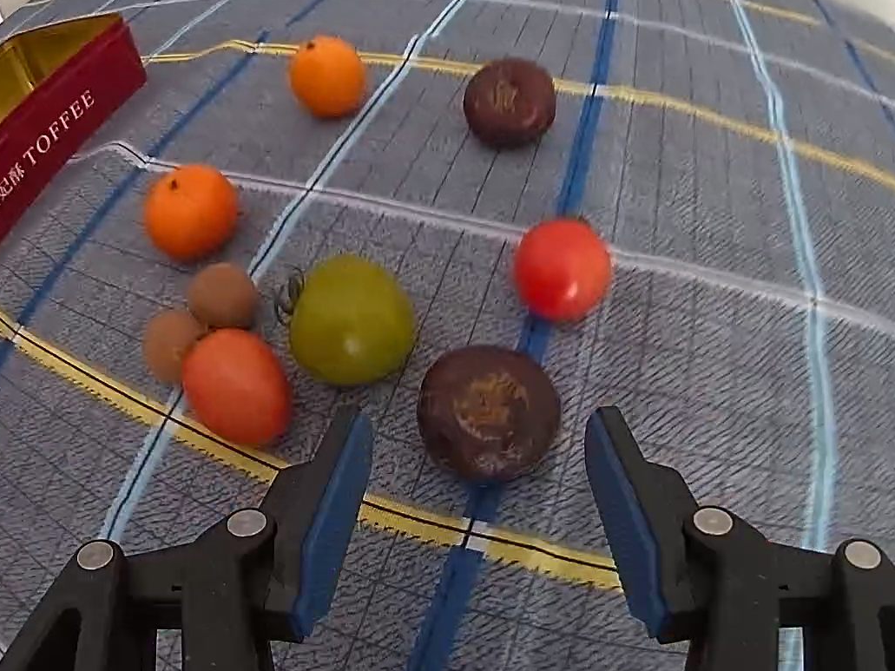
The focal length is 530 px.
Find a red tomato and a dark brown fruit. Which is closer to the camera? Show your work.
Red tomato: at (562, 267), depth ≈ 15.9 cm
Dark brown fruit: at (487, 425), depth ≈ 13.1 cm
Comparison: 13.1 < 15.9
Closer to the camera: dark brown fruit
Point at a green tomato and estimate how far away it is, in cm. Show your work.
Position in the image: (352, 318)
Edges: (329, 258), (367, 384)
Size in pixels = sqrt((367 - 329)^2 + (384 - 258)^2) = 132 px
True size ≈ 3.8 cm
Depth = focal length * true size / size in pixels = 530 * 3.8 / 132 = 15.3 cm
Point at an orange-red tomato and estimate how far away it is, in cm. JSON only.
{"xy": [236, 384], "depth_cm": 13.1}
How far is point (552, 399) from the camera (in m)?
0.14
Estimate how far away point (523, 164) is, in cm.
22.4
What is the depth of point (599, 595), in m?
0.12
